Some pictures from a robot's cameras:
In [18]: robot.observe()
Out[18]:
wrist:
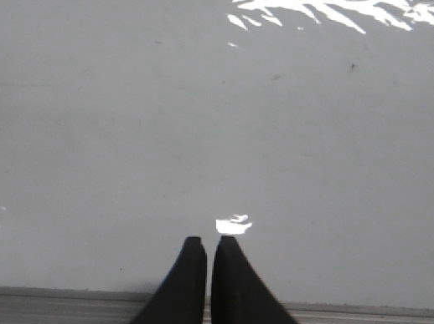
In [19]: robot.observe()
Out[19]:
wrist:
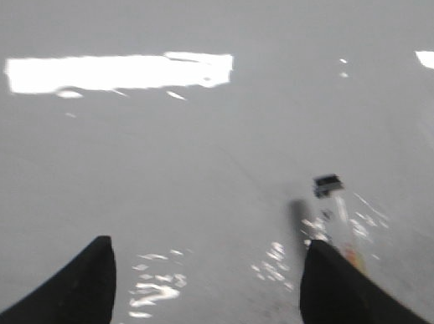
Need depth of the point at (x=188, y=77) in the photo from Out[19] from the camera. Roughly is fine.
Approx. 24 cm
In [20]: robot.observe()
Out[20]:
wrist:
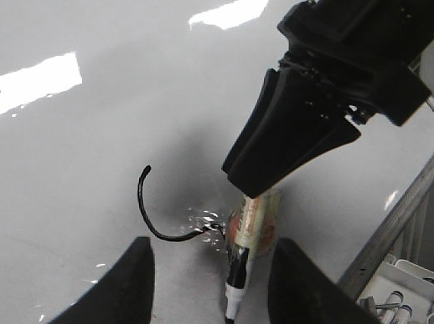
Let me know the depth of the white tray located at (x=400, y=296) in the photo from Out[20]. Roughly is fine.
Approx. 54 cm
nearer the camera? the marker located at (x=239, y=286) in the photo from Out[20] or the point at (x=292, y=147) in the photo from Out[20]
The point at (x=292, y=147) in the photo from Out[20]
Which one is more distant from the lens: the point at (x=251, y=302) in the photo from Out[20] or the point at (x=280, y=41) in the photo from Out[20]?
The point at (x=280, y=41) in the photo from Out[20]
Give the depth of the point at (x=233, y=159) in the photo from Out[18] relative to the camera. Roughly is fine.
Approx. 16 cm
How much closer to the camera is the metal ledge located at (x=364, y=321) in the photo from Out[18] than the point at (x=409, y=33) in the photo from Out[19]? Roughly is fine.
19 cm
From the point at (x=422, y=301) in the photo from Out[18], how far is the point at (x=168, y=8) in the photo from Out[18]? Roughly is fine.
Approx. 15 cm
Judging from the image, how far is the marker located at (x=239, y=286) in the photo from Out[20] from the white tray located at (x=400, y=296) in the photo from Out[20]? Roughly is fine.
Approx. 36 cm
